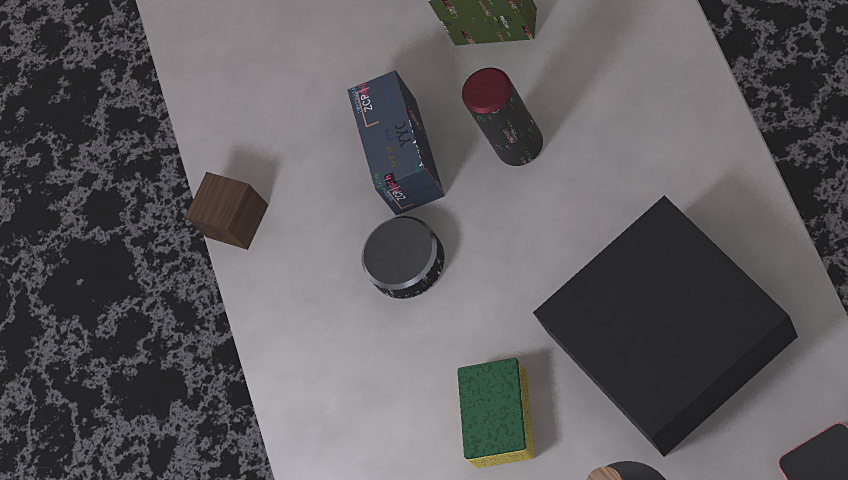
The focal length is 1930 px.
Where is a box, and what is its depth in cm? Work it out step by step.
Pixel: (666, 325)
Edge pixels: (602, 251), (732, 395)
Span in pixels = √((732 - 602)² + (395 - 251)²) = 194 px
True span ≈ 19.4 cm
Depth = focal length · true span / span in pixels = 1930 · 19.4 / 194 = 193.0 cm
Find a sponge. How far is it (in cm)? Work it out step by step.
Pixel: (495, 413)
Edge pixels: (490, 362), (499, 463)
Span in pixels = √((499 - 490)² + (463 - 362)²) = 101 px
True span ≈ 10.4 cm
Depth = focal length · true span / span in pixels = 1930 · 10.4 / 101 = 198.7 cm
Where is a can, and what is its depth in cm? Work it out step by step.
Pixel: (502, 116)
Edge pixels: (482, 130), (523, 103)
Span in pixels = √((523 - 482)² + (130 - 103)²) = 49 px
True span ≈ 5.1 cm
Depth = focal length · true span / span in pixels = 1930 · 5.1 / 49 = 200.9 cm
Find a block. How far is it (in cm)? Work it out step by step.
Pixel: (227, 210)
Edge pixels: (195, 195), (258, 224)
Span in pixels = √((258 - 195)² + (224 - 195)²) = 69 px
True span ≈ 7.8 cm
Depth = focal length · true span / span in pixels = 1930 · 7.8 / 69 = 218.2 cm
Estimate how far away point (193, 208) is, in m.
2.129
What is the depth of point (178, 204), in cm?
294.5
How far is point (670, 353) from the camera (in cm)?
188.0
